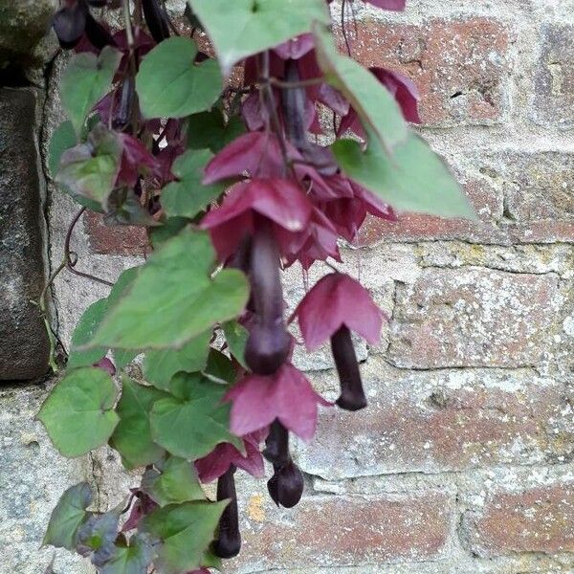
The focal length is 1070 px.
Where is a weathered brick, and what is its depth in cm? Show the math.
Location: (440, 424)
Edges: (298, 443), (570, 412)
Apparent size = √((570 - 298)² + (443 - 412)²) = 274 px
Actual size ≈ 20.3 cm
Depth = focal length · actual size / apparent size = 1070 · 20.3 / 274 = 79.3 cm
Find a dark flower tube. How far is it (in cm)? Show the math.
Location: (266, 304)
Edges: (264, 218), (268, 373)
Apparent size = √((268 - 264)² + (373 - 218)²) = 155 px
Actual size ≈ 6.2 cm
Depth = focal length · actual size / apparent size = 1070 · 6.2 / 155 = 42.8 cm
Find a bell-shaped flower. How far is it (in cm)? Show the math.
Location: (253, 204)
Edges: (204, 229), (304, 194)
Apparent size = √((304 - 204)² + (229 - 194)²) = 106 px
Actual size ≈ 4.1 cm
Depth = focal length · actual size / apparent size = 1070 · 4.1 / 106 = 41.4 cm
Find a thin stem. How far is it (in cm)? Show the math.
Location: (274, 112)
Edges: (263, 53), (285, 174)
Apparent size = √((285 - 263)² + (174 - 53)²) = 123 px
Actual size ≈ 4.9 cm
Depth = focal length · actual size / apparent size = 1070 · 4.9 / 123 = 42.6 cm
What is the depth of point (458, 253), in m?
0.77
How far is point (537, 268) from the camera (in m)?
0.78
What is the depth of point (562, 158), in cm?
76.5
